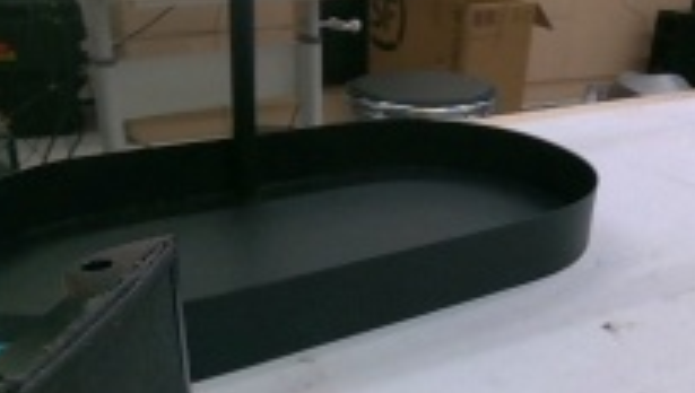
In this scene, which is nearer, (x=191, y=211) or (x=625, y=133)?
(x=191, y=211)

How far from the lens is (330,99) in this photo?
8.904 ft

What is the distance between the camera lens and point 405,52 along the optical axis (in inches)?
101.95

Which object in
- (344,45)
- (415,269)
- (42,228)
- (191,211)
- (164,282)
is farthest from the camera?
(344,45)

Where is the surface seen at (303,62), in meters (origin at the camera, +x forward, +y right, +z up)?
(2.118, -0.118, 0.374)

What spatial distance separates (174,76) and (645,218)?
170.8cm

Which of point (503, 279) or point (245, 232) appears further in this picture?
point (245, 232)

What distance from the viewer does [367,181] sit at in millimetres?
416

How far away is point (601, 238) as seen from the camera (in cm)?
34.9

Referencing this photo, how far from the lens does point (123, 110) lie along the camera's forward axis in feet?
6.204

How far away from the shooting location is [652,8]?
344.8cm

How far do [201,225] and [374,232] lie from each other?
0.083 meters

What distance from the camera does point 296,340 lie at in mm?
256

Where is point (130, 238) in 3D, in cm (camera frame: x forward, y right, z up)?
(35.3, -10.0, -2.0)

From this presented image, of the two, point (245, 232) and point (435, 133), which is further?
point (435, 133)

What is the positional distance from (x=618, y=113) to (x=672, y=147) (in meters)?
0.089

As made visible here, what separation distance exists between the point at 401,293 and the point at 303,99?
1925 mm

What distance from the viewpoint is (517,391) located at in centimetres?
23.6

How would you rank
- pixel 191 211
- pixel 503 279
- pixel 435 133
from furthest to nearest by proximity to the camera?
1. pixel 435 133
2. pixel 191 211
3. pixel 503 279

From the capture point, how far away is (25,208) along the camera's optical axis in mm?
342

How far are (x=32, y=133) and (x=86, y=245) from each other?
2.581 m

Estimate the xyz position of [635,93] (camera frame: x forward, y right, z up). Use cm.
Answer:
(241.8, 96.9, 34.6)

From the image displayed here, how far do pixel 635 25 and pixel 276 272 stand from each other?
352.4 cm
